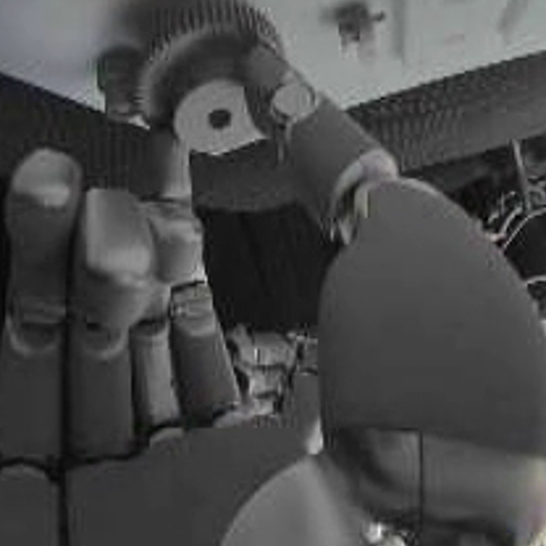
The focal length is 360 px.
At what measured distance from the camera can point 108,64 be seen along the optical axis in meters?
0.126

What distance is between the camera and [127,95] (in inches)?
5.16

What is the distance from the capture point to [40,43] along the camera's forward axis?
4.22 inches

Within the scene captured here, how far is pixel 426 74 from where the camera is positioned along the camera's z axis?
219mm

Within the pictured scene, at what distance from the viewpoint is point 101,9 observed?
4.05 inches

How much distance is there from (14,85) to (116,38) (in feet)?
0.192

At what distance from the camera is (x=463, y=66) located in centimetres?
21.2

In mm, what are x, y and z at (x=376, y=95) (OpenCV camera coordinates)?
(79, -104, 245)

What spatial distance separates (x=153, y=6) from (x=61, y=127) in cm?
11.1

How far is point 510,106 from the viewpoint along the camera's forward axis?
12.84 inches

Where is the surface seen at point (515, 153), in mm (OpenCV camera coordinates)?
(808, -290, 990)

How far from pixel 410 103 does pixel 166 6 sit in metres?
0.234

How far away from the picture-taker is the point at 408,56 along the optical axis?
0.184 metres

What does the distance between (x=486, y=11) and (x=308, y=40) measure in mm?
97

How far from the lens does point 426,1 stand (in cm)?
13.0

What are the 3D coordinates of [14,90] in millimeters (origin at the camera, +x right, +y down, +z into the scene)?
(-123, -67, 130)
